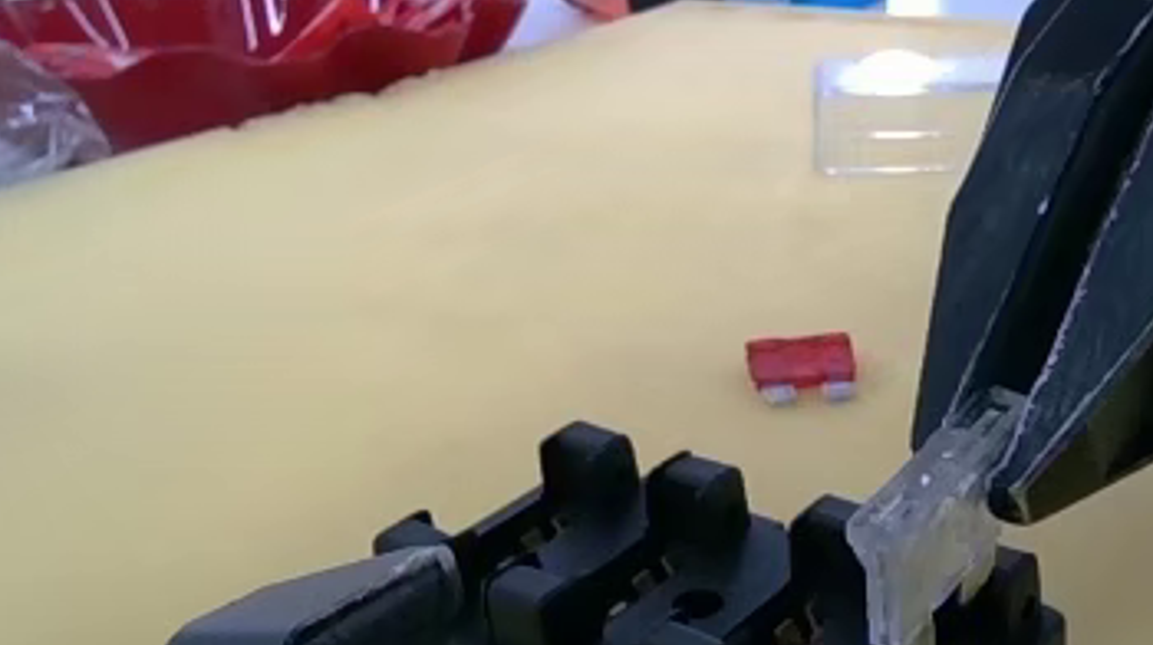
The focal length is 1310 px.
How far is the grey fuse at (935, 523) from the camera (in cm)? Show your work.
Actual size ≈ 2.1 cm
Endpoints: (866, 625), (1022, 396)
Size in pixels = √((1022 − 866)² + (625 − 396)²) = 277 px
Distance from the camera = focal length × actual size ÷ size in pixels = 1310 × 2.1 ÷ 277 = 9.9 cm
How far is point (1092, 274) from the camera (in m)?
0.093
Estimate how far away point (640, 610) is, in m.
0.124
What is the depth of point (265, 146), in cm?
41.9
